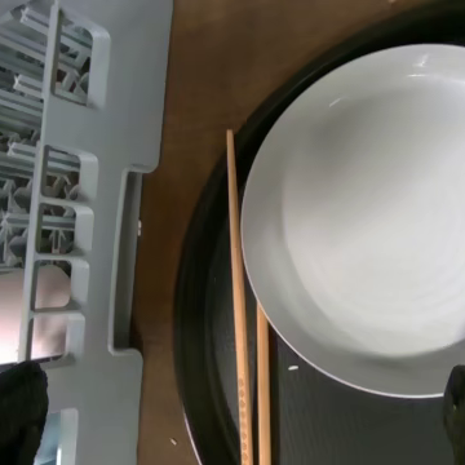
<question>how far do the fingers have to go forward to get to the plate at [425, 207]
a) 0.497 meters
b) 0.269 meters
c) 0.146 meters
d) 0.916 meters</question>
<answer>c) 0.146 meters</answer>
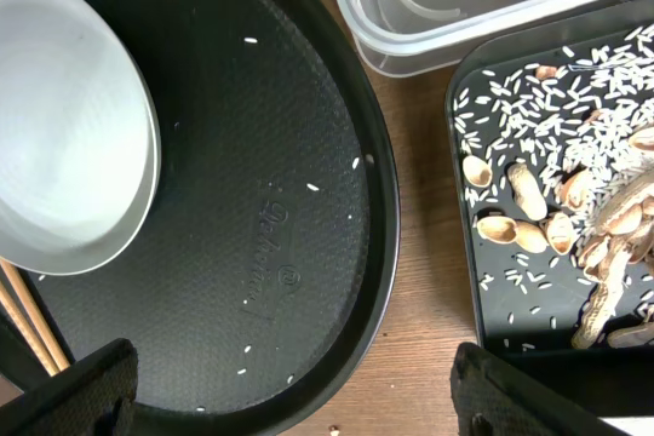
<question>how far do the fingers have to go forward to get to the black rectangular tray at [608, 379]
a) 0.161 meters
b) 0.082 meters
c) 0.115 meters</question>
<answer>b) 0.082 meters</answer>
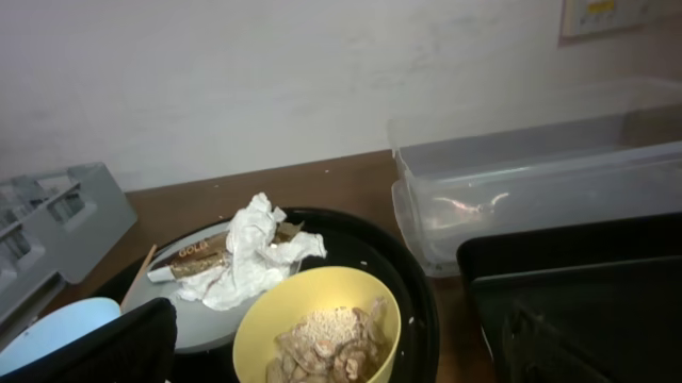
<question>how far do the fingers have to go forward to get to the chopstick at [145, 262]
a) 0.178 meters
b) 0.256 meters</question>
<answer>b) 0.256 meters</answer>
